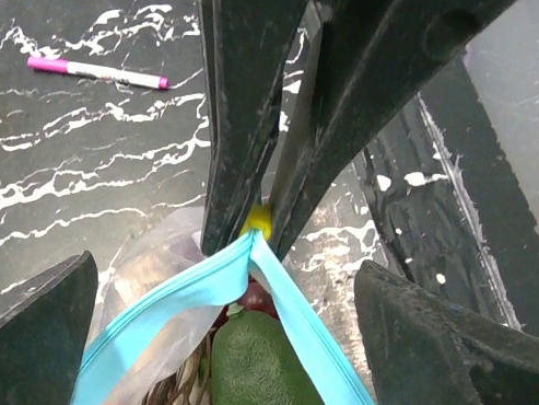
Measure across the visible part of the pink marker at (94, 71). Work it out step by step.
Actual span ≈ 14.5 cm
Edge pixels: (27, 61), (168, 83)
Span in the image = √((168 - 27)² + (83 - 61)²) = 143 px
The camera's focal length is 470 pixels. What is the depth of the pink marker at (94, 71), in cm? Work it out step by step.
Distance from the camera = focal length · actual span / span in the image = 470 · 14.5 / 143 = 47.7 cm
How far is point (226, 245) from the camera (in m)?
0.125
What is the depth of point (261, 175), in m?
0.114
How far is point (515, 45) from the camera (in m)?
0.462
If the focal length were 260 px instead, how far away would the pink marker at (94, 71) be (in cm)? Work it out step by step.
Distance from the camera = focal length · actual span / span in the image = 260 · 14.5 / 143 = 26.4 cm
